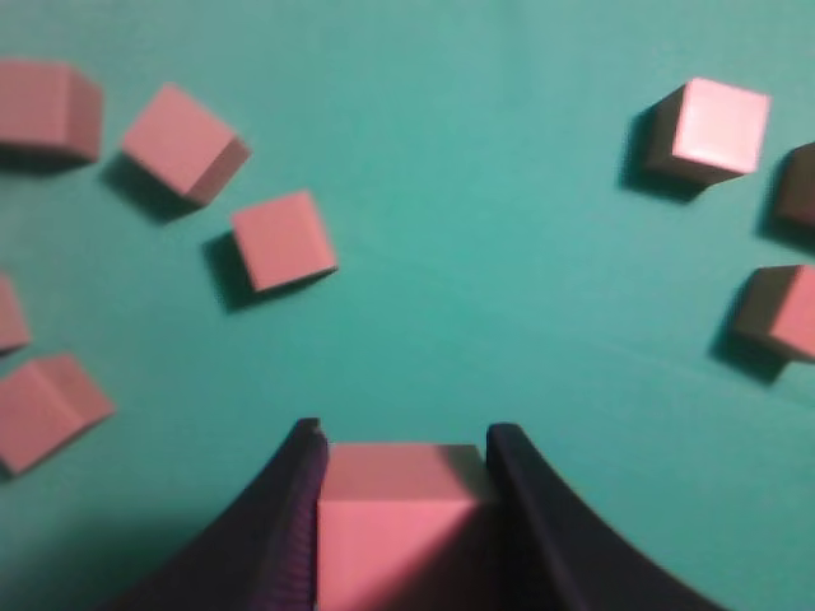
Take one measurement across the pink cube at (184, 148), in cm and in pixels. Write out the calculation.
Physical size: about 3.1 cm
Edges: (159, 180), (212, 113)
Size in the image = sqrt((212 - 159)^2 + (180 - 113)^2) = 85 px
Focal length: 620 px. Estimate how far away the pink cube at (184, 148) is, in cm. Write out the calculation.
Depth = focal length * physical size / size in the image = 620 * 3.1 / 85 = 22.6 cm
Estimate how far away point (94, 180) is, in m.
0.251
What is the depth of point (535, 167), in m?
0.264
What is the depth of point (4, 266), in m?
0.248
